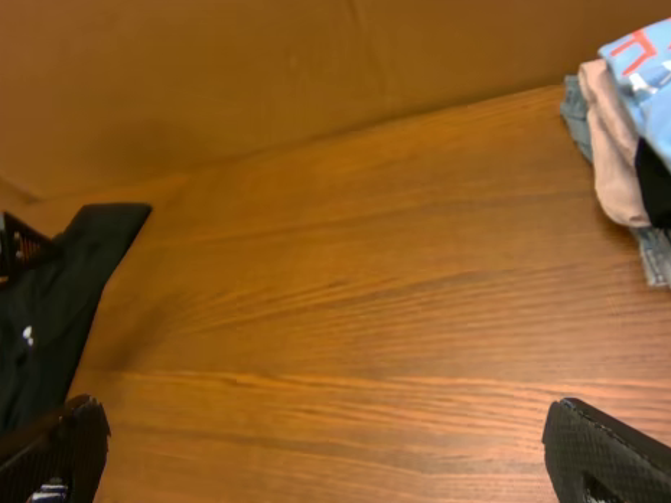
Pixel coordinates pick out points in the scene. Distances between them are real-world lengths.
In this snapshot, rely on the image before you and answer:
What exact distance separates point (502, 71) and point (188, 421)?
600 mm

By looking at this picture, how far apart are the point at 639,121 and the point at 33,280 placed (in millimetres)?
964

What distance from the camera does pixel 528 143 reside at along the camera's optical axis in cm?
57.7

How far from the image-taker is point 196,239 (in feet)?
2.460

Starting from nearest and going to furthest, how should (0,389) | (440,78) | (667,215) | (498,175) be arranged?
(667,215)
(498,175)
(440,78)
(0,389)

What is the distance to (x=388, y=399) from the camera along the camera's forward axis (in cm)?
49.7

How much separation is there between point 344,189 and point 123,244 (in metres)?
0.420

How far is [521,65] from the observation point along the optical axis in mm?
587

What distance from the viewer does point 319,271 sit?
617mm

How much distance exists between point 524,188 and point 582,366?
214 mm

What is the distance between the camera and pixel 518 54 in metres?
0.574

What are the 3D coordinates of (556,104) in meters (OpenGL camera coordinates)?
(0.275, 0.183, -0.586)

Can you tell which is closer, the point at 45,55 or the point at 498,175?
the point at 498,175

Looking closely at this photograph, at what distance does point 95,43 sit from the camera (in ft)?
2.006

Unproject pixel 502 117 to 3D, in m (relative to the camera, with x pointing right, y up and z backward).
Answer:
(0.217, 0.175, -0.612)

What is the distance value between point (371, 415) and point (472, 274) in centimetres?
19.0

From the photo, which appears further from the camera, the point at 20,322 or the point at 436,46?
the point at 20,322

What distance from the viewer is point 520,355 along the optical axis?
0.464 meters

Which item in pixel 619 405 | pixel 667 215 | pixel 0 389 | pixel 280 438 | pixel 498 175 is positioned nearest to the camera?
pixel 667 215

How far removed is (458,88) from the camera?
0.631 m

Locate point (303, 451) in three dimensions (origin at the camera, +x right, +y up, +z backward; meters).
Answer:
(-0.035, -0.219, -0.509)

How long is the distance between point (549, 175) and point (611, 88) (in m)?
0.114

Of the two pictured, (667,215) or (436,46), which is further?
(436,46)
